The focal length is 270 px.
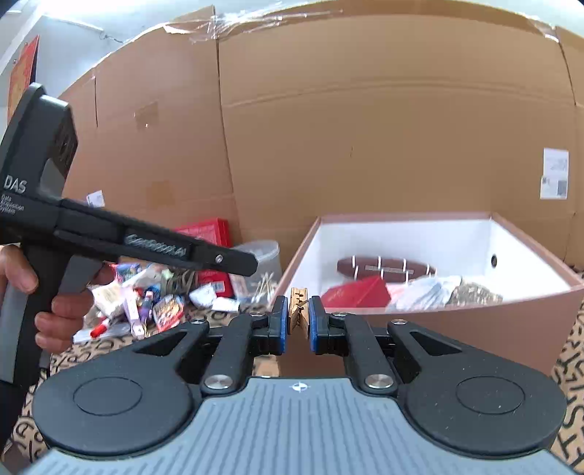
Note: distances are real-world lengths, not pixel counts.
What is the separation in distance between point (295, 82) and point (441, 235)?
1.107 ft

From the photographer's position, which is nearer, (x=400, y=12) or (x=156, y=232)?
(x=156, y=232)

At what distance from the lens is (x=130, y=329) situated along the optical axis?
386 mm

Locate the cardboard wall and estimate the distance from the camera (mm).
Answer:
[364, 127], 383 mm

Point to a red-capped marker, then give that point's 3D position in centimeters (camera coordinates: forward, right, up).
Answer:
(100, 331), at (31.9, -30.8, -14.6)

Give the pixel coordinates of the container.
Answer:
(438, 328)

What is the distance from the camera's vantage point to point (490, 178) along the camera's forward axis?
1.182ft

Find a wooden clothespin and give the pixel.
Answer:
(299, 308)

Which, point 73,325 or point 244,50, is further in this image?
point 244,50

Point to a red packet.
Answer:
[359,292]

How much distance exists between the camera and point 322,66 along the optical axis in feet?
1.196

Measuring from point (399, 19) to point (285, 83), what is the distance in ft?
0.723

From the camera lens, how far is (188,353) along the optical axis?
0.068 m

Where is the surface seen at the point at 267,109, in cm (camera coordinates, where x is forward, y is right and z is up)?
(40.6, -5.2, 20.5)

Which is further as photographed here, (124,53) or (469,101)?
(124,53)

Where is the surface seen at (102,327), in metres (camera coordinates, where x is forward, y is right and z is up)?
(0.328, -0.310, -0.142)

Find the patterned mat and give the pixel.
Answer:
[569, 365]

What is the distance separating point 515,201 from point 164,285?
2.080ft

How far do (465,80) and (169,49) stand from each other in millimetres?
536

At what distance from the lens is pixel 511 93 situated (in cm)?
30.1

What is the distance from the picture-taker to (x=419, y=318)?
0.179 meters

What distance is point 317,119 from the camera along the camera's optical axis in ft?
1.293

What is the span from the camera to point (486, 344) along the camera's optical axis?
175 mm
